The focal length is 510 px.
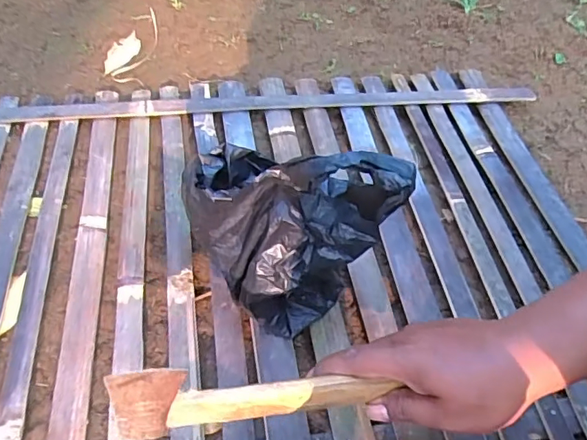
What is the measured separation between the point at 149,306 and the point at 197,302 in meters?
0.050

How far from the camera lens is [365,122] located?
2.322 feet

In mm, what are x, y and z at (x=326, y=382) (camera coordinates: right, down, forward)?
(23, 115, 360)

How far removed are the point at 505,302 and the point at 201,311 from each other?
32.3 cm

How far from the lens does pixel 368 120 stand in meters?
0.721

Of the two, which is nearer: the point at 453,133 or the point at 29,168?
the point at 29,168

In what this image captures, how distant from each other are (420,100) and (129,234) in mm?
450

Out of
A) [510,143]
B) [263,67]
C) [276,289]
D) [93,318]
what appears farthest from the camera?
[263,67]

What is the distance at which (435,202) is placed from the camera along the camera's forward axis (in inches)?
25.52

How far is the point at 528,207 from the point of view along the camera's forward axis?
64.8 cm

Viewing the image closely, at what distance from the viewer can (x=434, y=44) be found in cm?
88.8

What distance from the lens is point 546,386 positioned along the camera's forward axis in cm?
33.6

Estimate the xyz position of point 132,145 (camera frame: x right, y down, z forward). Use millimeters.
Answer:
(-209, -97, 663)

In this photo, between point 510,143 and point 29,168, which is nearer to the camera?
point 29,168

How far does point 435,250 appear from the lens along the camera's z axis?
586 mm

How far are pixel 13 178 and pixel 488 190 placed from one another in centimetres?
58.4

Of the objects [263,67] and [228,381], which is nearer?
[228,381]

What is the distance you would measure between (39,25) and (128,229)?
0.478 meters

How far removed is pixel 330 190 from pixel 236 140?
0.271m

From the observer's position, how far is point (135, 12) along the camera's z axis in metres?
0.884

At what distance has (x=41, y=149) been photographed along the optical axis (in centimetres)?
65.3

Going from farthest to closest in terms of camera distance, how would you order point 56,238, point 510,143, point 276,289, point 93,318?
point 510,143 > point 56,238 > point 93,318 > point 276,289

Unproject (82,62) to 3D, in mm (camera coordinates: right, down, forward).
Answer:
(-325, -243, 789)
